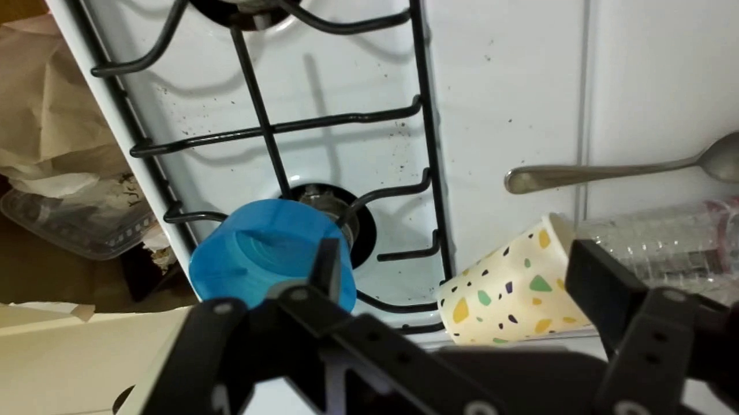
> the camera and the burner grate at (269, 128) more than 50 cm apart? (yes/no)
no
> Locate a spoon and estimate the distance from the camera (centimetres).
(540, 177), 31.9 cm
